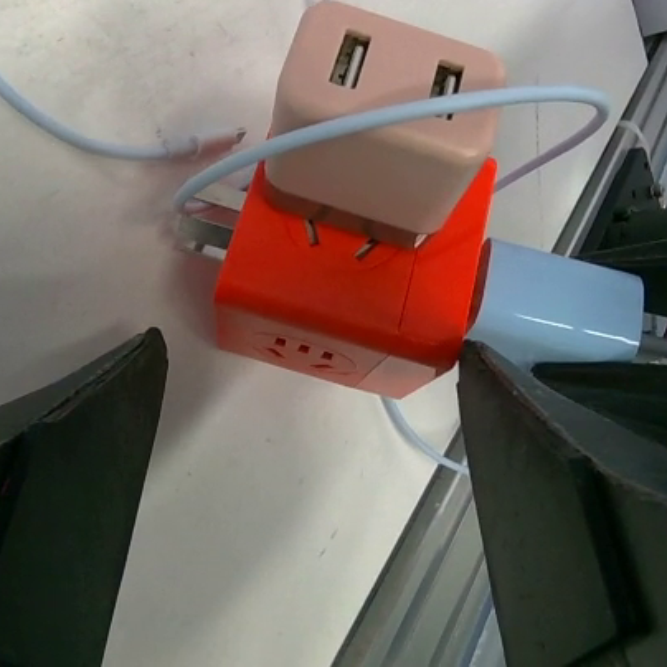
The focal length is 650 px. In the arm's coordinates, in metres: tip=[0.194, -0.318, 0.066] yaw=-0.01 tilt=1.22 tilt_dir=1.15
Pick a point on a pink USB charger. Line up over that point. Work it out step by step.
Pink USB charger: pixel (364, 172)
Spot straight below the gripper: (298, 351)
Gap right in the picture ≈ -0.011 m, after correcting for the viewing angle (in raw pixels, the point is right of the landing spot)
Gap up in the picture ≈ 0.034 m
Picture right, in the arm's axes = (cos(yaw), sin(yaw)) = (cos(-0.01), sin(-0.01)) = (1.000, -0.010)
Picture up, in the arm's axes = (-sin(yaw), cos(yaw)) = (0.010, 1.000)
Move = gap right * picture right + gap up * picture up = -0.011 * (1.000, -0.010) + 0.034 * (0.010, 1.000) = (-0.011, 0.034) m
Target = tip + move = (0.194, -0.318) + (-0.011, 0.034) = (0.183, -0.284) m
Length of the move = sqrt((-0.011)^2 + 0.034^2) = 0.036 m
Already lined up (within 0.02 m)? 0.036 >= 0.02, so no
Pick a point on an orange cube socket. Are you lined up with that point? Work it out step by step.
Orange cube socket: pixel (355, 288)
Spot straight below the gripper: (298, 351)
Gap right in the picture ≈ 0.006 m
Gap up in the picture ≈ 0.014 m
Picture right, in the arm's axes = (cos(yaw), sin(yaw)) = (cos(-0.01), sin(-0.01)) = (1.000, -0.010)
Picture up, in the arm's axes = (-sin(yaw), cos(yaw)) = (0.010, 1.000)
Move = gap right * picture right + gap up * picture up = 0.006 * (1.000, -0.010) + 0.014 * (0.010, 1.000) = (0.006, 0.014) m
Target = tip + move = (0.194, -0.318) + (0.006, 0.014) = (0.200, -0.304) m
Length of the move = sqrt(0.006^2 + 0.014^2) = 0.015 m
Lined up (within 0.02 m)? 0.015 < 0.02, so yes
